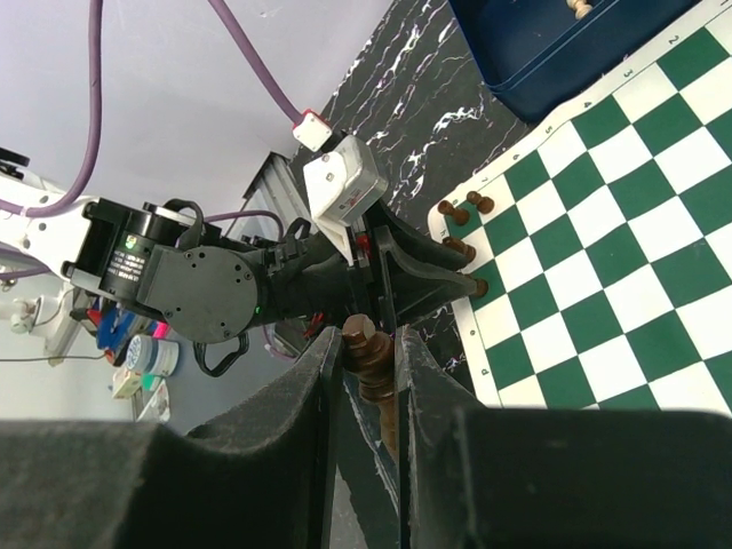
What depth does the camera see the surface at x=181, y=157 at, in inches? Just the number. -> 30.2
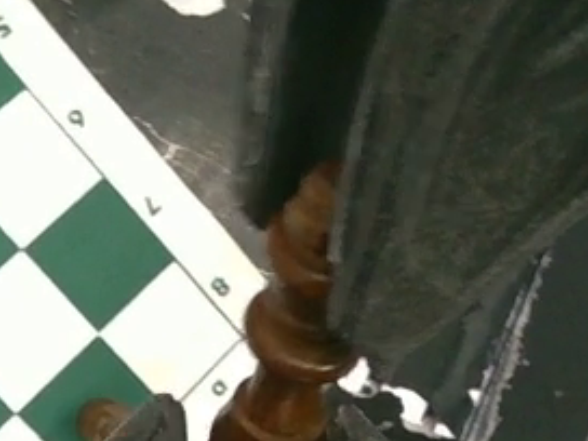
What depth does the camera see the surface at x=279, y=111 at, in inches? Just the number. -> 4.0
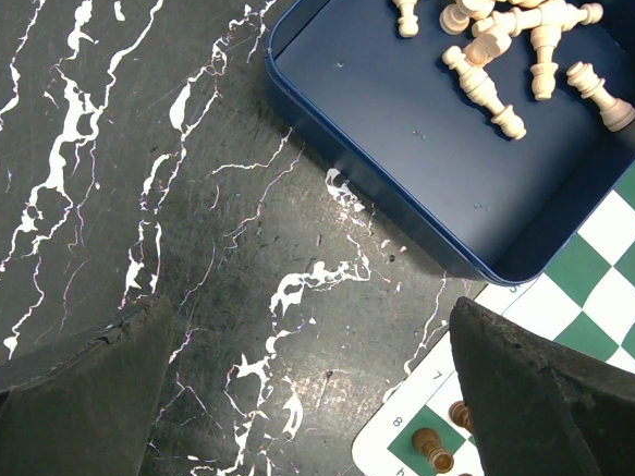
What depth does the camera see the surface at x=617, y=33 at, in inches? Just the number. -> 11.6
